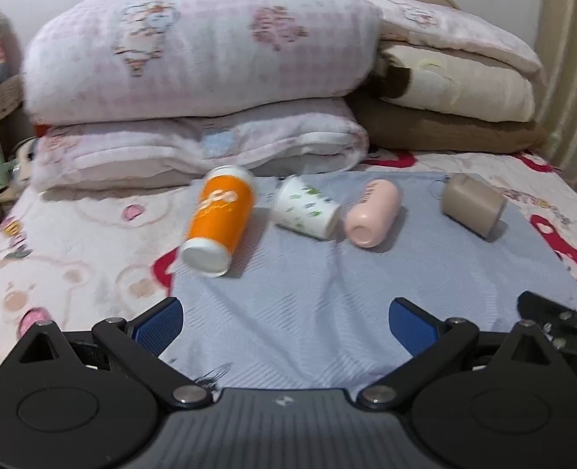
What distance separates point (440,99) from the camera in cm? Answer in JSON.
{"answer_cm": 62.3}
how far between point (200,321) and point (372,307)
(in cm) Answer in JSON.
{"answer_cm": 19.7}
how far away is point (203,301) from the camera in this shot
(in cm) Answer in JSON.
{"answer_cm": 36.0}
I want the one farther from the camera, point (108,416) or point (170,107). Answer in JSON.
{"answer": "point (170,107)"}
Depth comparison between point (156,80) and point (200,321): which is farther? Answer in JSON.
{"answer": "point (156,80)"}
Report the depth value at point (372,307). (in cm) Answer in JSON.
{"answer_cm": 36.4}
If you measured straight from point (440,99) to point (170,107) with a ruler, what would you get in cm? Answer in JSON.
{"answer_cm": 56.4}
